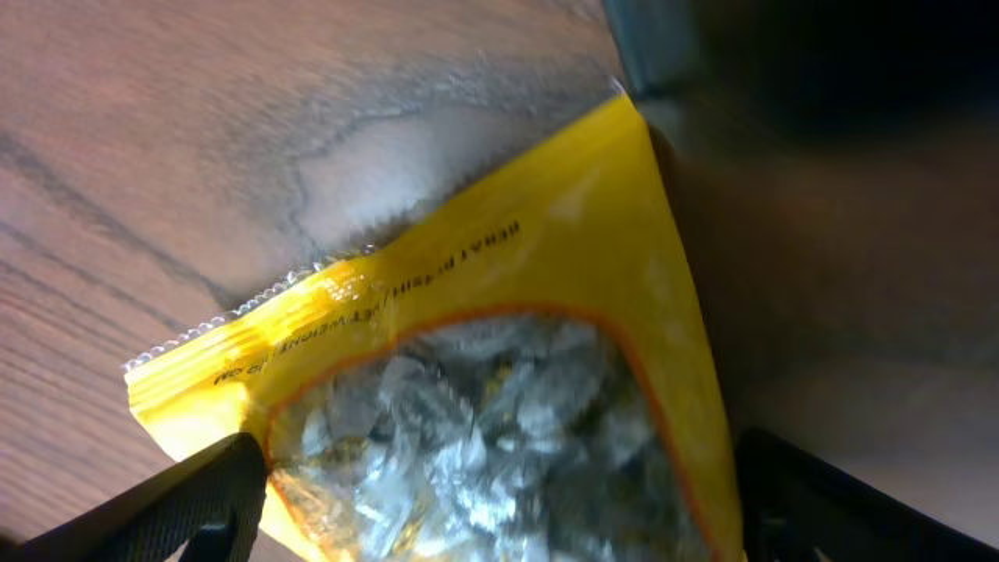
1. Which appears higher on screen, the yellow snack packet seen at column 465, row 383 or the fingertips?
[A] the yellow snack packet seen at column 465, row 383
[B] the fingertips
A
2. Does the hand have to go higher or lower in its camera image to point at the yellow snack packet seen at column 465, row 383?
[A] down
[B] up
B
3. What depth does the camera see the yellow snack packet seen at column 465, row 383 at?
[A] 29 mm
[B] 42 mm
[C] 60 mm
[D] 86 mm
D
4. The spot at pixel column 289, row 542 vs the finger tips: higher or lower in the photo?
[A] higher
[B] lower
B
